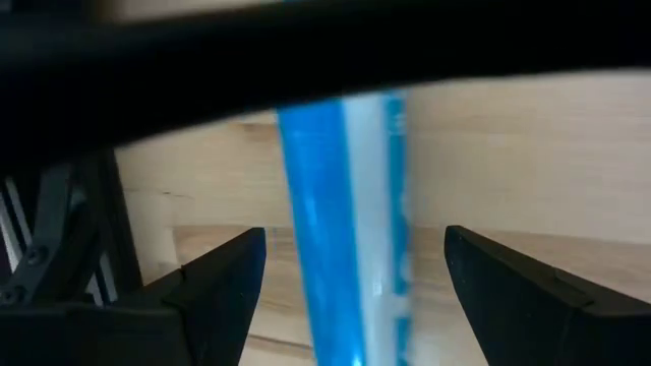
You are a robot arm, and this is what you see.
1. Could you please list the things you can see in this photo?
Shiny blue and white item, wooden surface, black gripper jaws
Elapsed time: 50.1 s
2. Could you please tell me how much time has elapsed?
The elapsed time is 50.1 seconds.
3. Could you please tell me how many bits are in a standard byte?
Eight bits
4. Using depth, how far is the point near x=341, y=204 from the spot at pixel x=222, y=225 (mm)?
104 mm
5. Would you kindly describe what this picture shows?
A shiny blue and white item lies on a light wooden surface between two black gripper jaws, with a blurry dark shape across the top.
